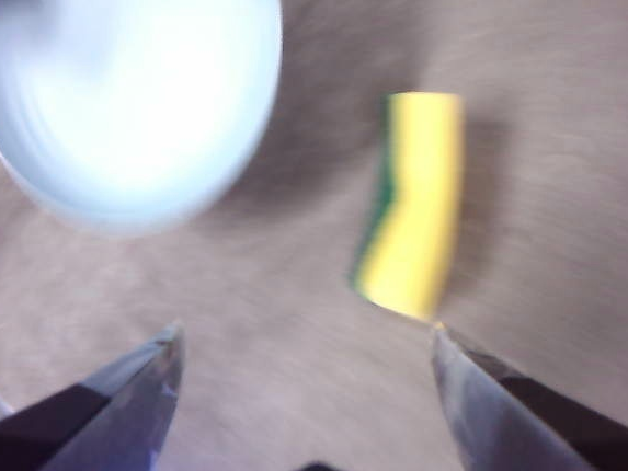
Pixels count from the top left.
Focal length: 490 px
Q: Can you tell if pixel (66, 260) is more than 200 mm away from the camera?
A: yes
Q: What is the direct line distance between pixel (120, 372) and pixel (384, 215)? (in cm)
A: 16.3
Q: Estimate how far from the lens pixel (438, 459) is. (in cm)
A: 24.5
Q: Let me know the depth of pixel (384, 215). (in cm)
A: 24.0
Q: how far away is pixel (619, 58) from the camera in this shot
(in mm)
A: 274
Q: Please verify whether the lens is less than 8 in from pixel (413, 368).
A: no
